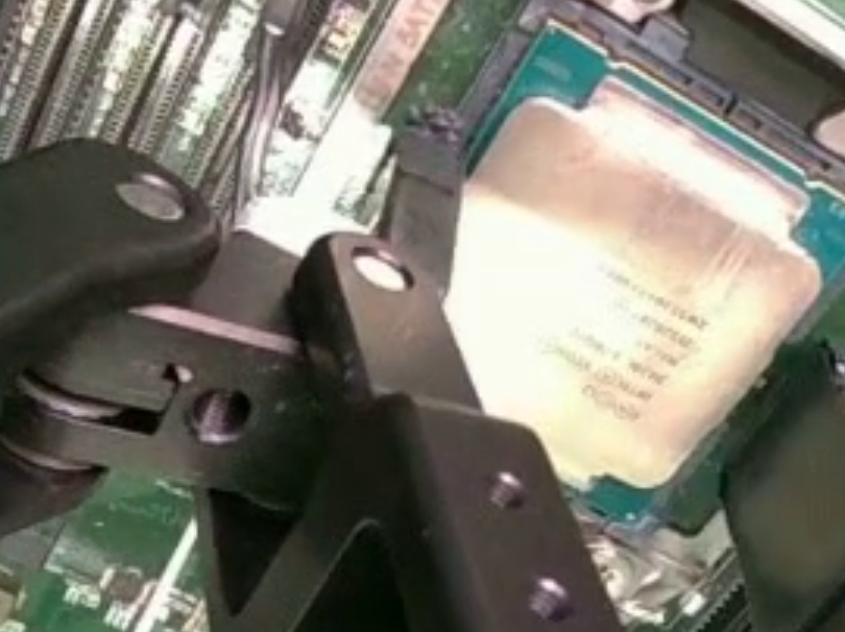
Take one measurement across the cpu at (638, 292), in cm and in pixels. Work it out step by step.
Real size ≈ 4.3 cm
Opposite edges: (464, 188), (765, 368)
Size in pixels = √((765 - 464)² + (368 - 188)²) = 351 px
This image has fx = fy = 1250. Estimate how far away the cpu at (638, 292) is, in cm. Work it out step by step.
Depth = focal length · real size / size in pixels = 1250 · 4.3 / 351 = 15.3 cm
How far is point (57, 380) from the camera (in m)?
0.097
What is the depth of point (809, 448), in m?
0.143
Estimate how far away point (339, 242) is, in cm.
11.2
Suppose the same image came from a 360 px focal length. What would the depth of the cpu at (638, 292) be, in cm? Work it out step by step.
Depth = focal length · real size / size in pixels = 360 · 4.3 / 351 = 4.4 cm
